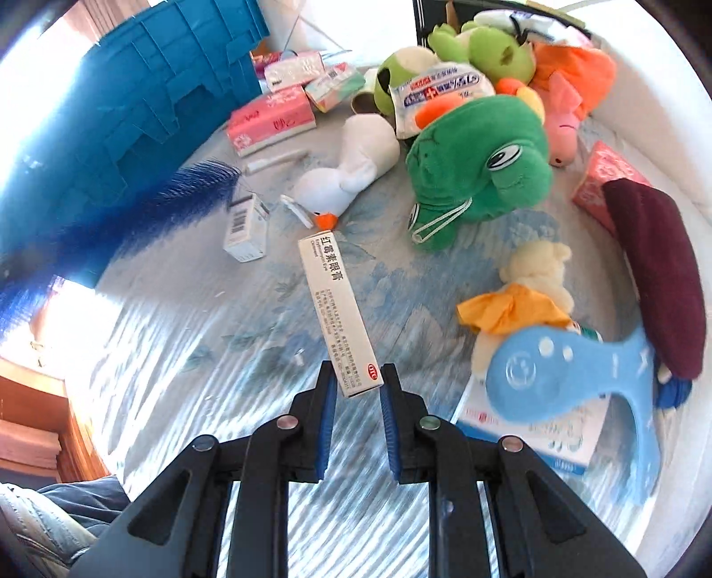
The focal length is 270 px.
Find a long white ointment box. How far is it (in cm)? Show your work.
Position in the image: (336, 307)
Opposite edges: (318, 319), (358, 306)
Span in the image = √((358 - 318)² + (319 - 306)²) = 42 px
Real span ≈ 1.7 cm
Depth = focal length × real span / span in the image = 270 × 1.7 / 42 = 10.9 cm
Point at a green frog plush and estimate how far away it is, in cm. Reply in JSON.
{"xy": [485, 160], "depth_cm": 13.7}
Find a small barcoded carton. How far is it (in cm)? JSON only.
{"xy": [247, 229], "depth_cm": 23.4}
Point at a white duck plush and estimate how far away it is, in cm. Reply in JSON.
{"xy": [343, 178], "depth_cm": 21.8}
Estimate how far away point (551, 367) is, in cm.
11.6
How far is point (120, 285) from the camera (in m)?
0.300
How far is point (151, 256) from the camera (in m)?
0.302
